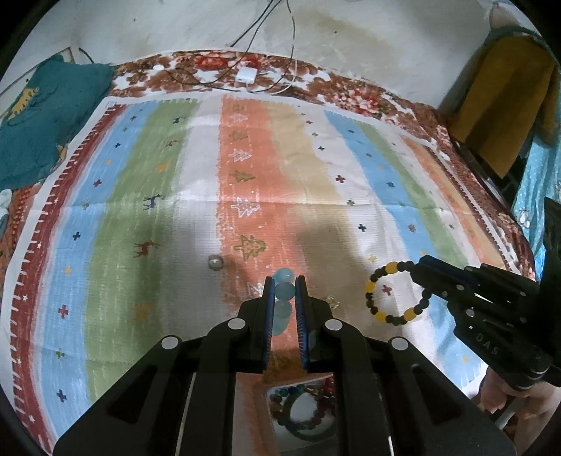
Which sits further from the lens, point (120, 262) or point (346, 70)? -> Point (346, 70).
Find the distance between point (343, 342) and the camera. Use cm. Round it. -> Roughly 7 cm.
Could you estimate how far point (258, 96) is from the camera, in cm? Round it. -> Roughly 56 cm.
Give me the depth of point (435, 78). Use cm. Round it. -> Roughly 78 cm.
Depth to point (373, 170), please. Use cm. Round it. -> Roughly 48 cm.
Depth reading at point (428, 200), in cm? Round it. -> Roughly 49 cm.
